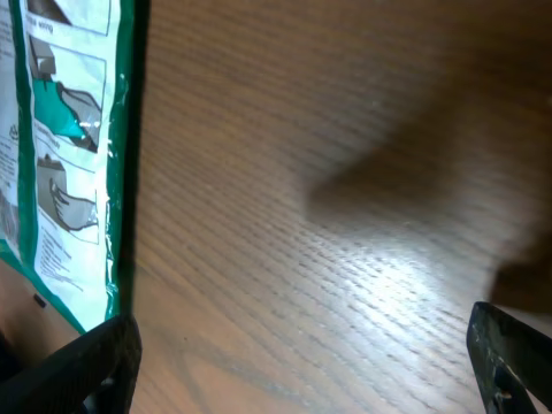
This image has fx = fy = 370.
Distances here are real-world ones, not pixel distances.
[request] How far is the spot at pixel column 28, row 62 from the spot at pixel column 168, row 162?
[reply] 8.3 centimeters
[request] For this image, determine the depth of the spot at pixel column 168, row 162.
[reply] 15.9 centimeters
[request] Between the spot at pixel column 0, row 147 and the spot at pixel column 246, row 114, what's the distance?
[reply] 17.0 centimeters
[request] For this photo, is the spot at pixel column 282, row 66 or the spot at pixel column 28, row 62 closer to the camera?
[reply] the spot at pixel column 282, row 66
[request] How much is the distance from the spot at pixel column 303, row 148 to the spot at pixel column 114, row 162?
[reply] 8.8 centimeters
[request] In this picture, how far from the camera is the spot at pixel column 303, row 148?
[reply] 12.0 centimeters
